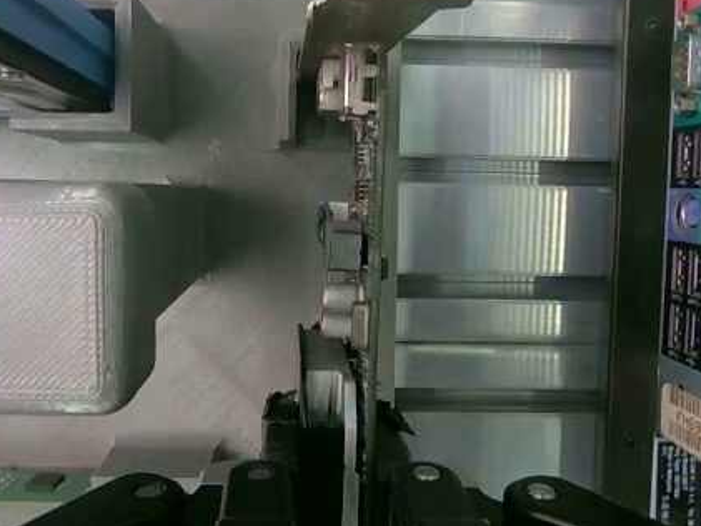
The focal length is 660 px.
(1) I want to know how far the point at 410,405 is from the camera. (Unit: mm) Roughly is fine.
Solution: roughly 235 millimeters
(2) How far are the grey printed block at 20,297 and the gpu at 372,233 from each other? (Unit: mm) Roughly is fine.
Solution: roughly 79 millimeters
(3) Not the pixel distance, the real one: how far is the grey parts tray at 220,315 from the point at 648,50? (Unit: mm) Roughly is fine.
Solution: roughly 162 millimeters
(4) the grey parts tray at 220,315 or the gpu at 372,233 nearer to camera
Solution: the gpu
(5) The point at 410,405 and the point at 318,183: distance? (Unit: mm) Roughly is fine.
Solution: roughly 84 millimeters
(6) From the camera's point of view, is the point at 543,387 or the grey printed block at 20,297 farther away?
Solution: the point at 543,387
